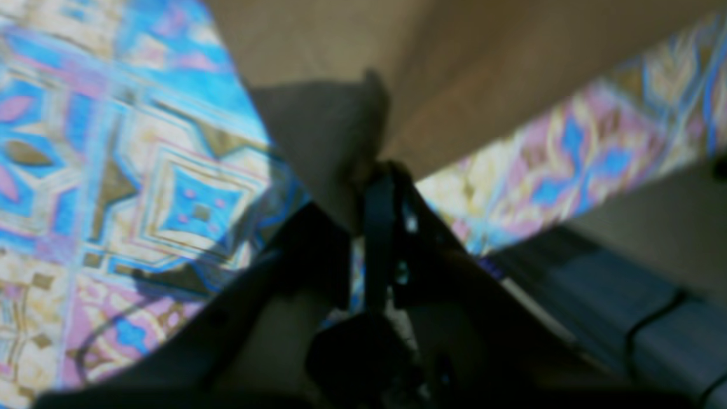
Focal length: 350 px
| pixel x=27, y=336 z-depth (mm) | 163 |
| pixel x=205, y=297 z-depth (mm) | 170 |
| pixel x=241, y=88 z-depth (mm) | 145 |
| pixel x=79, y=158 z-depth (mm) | 143 |
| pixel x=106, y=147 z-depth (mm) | 144 |
